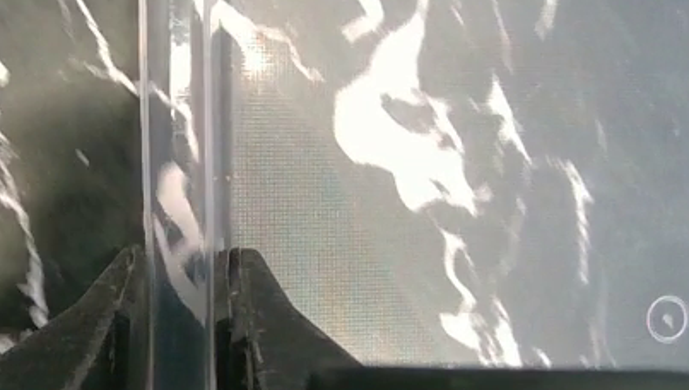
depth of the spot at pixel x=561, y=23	7.0 in.
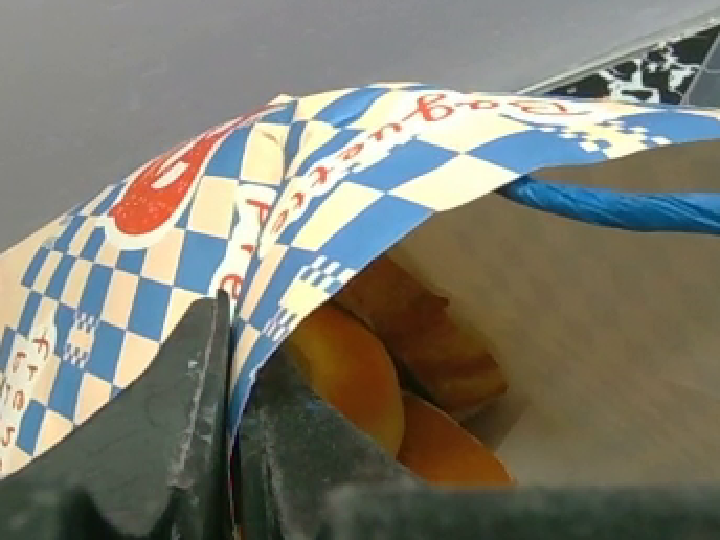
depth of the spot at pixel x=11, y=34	17.9 in.
